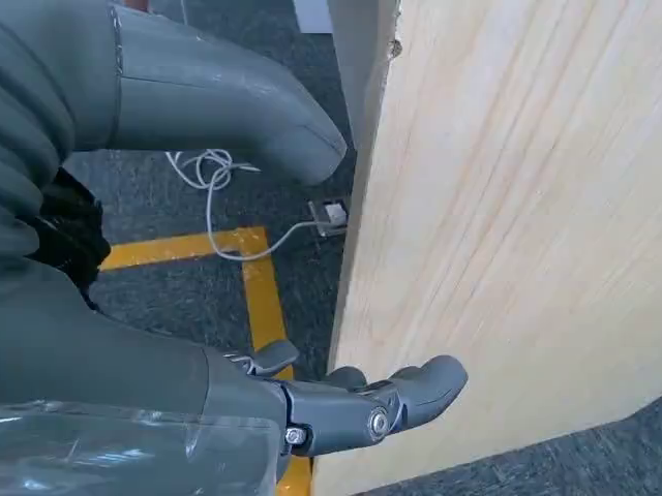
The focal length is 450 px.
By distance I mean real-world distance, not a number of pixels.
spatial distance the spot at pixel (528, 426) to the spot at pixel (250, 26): 1454 mm
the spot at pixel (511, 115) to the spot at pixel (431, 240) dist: 74 mm
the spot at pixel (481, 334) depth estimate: 332 mm
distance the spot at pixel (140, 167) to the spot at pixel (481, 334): 952 mm
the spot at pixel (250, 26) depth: 1518 mm
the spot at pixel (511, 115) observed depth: 176 mm
